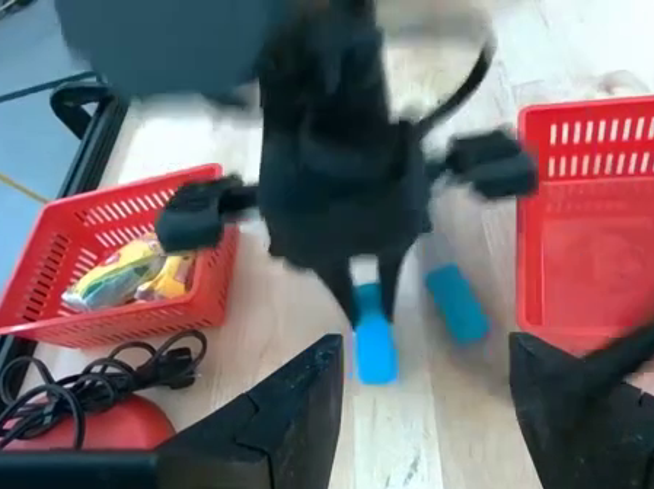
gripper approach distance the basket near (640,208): 19.6 centimeters
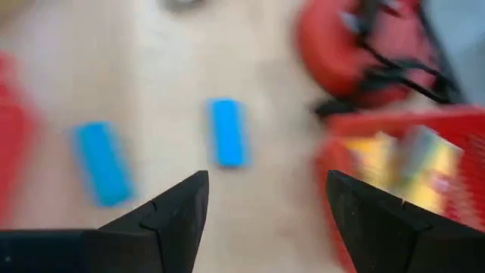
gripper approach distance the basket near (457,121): 8.8 centimeters
